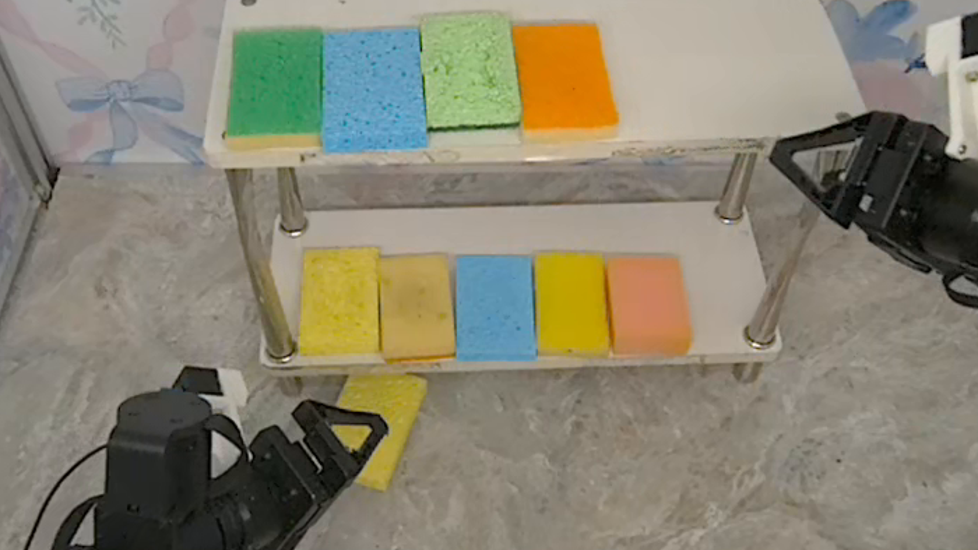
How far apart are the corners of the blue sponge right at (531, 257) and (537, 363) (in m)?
0.12
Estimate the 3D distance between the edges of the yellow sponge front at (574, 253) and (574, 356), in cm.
11.1
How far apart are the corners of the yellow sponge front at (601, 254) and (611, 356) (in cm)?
10.9
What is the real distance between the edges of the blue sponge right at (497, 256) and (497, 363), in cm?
11.7
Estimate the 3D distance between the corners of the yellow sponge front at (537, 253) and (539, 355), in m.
0.11
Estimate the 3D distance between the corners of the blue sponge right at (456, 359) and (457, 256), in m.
0.11
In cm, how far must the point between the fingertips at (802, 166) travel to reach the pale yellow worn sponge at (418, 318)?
43.5
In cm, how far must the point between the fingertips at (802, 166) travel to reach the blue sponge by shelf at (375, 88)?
31.5
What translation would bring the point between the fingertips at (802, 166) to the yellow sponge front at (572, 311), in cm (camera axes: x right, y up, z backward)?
-11.7, -10.3, -33.8
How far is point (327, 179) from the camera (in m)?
1.23
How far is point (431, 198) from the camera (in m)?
1.21
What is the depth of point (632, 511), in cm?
96.3
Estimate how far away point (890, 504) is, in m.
0.97
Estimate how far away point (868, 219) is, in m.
0.56
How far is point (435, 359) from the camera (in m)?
0.98
